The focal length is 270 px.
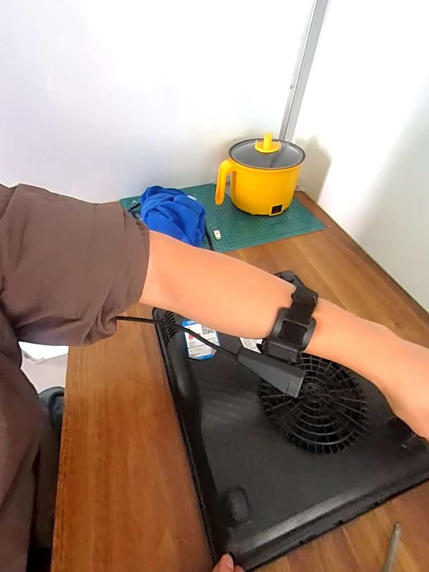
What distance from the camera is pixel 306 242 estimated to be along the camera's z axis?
0.607m

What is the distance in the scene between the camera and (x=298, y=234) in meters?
0.617

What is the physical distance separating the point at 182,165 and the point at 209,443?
2.147 ft

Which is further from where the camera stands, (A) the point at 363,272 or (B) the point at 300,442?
(A) the point at 363,272

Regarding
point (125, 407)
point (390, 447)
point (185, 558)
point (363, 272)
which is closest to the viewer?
point (185, 558)

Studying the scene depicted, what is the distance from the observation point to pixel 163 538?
0.277 m

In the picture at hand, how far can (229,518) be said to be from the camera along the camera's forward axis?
26.2cm

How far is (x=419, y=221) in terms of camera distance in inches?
34.19

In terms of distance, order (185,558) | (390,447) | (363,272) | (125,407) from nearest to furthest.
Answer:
(185,558) → (390,447) → (125,407) → (363,272)

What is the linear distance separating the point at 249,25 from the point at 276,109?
0.279 metres

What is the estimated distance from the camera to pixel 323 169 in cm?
67.5

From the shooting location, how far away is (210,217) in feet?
2.232

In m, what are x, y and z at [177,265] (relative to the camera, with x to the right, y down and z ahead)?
(-0.035, -0.019, 0.263)

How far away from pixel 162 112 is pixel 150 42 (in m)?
0.116

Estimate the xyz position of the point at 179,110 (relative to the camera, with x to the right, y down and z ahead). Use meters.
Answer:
(-0.071, -0.354, 0.554)

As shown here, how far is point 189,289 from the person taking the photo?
26.5 cm

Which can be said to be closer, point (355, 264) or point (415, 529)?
point (415, 529)

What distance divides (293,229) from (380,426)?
16.97 inches

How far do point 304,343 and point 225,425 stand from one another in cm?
14.1

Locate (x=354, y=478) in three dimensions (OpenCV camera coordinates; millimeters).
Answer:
(145, 199, 284)

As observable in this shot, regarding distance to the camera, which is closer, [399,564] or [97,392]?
[399,564]

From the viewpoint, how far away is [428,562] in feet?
0.887
